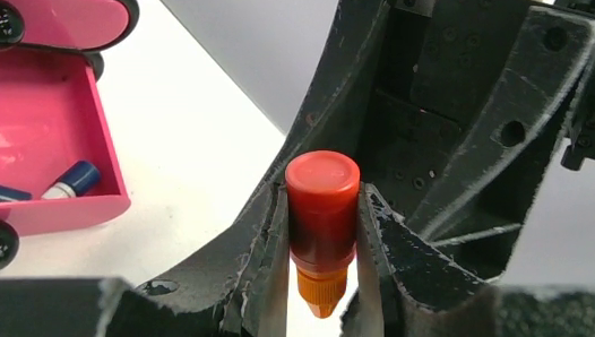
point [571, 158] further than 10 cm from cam yes
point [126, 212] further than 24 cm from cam yes
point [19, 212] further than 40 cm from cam no
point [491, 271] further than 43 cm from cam no
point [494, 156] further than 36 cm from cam no
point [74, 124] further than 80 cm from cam no
